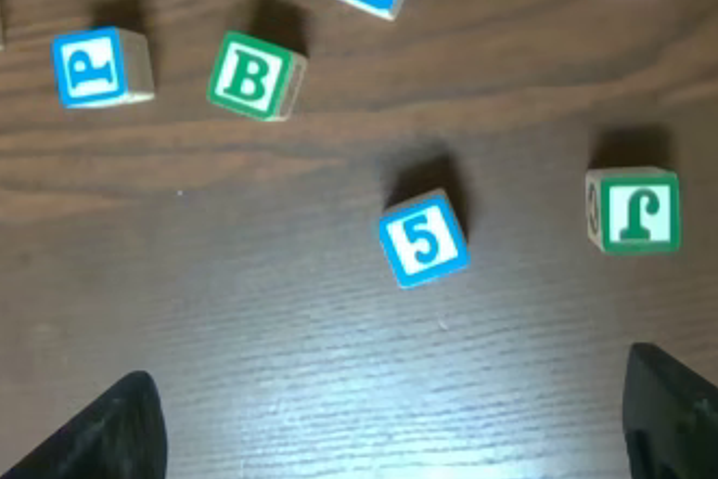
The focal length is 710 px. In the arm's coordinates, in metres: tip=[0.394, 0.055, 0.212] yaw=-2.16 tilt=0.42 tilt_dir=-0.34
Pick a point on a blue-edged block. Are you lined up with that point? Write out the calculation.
Blue-edged block: at (419, 230)
Going straight down, the gripper lands at: (427, 240)
Gap right in the picture ≈ -0.003 m
Gap up in the picture ≈ 0.004 m
Picture right, in the arm's axes = (cos(yaw), sin(yaw)) = (cos(-2.16), sin(-2.16)) = (-0.556, -0.831)
Picture up, in the arm's axes = (-sin(yaw), cos(yaw)) = (0.831, -0.556)
Move = gap right × picture right + gap up × picture up = -0.003 × (-0.556, -0.831) + 0.004 × (0.831, -0.556) = (0.005, 0.000) m
New position = tip + move = (0.394, 0.055) + (0.005, 0.000) = (0.399, 0.055) m
Length of the move = √(0.005² + 0.000²) = 0.005 m
Lined up (within 0.02 m)? 0.005 < 0.02, so yes
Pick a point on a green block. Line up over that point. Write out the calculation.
Green block: at (632, 196)
Going straight down, the gripper lands at: (427, 240)
Gap right in the picture ≈ 0.080 m
Gap up in the picture ≈ 0.020 m
Picture right, in the arm's axes = (cos(yaw), sin(yaw)) = (cos(-2.16), sin(-2.16)) = (-0.556, -0.831)
Picture up, in the arm's axes = (-sin(yaw), cos(yaw)) = (0.831, -0.556)
Move = gap right × picture right + gap up × picture up = 0.080 × (-0.556, -0.831) + 0.020 × (0.831, -0.556) = (-0.028, -0.078) m
New position = tip + move = (0.394, 0.055) + (-0.028, -0.078) = (0.366, -0.023) m
Length of the move = √((-0.028)² + (-0.078)²) = 0.083 m
Lined up already (within 0.02 m)? 0.083 ≥ 0.02, so no
